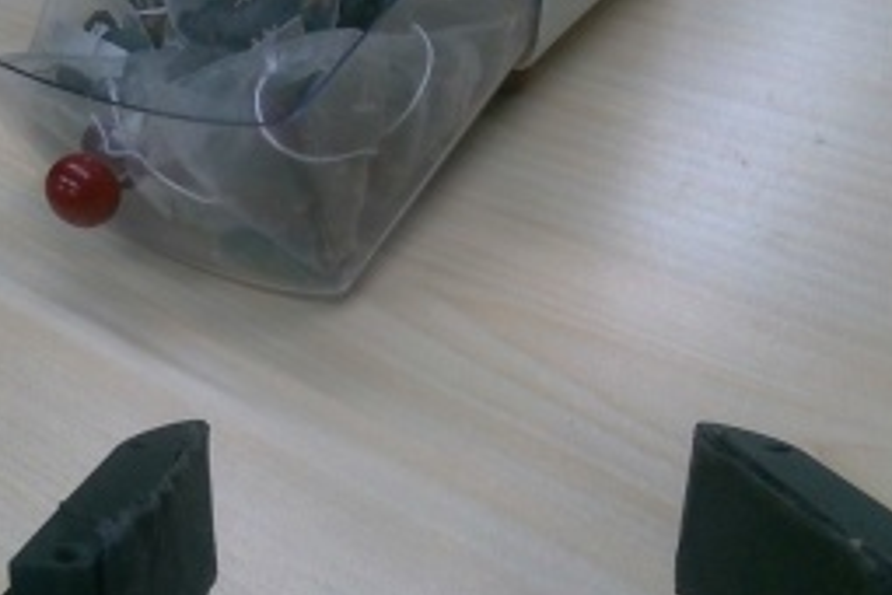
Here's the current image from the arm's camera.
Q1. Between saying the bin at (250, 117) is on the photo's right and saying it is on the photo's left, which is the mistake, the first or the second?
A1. The first.

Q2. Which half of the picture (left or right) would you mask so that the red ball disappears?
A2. Left.

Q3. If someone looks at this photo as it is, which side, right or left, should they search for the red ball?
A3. Left.

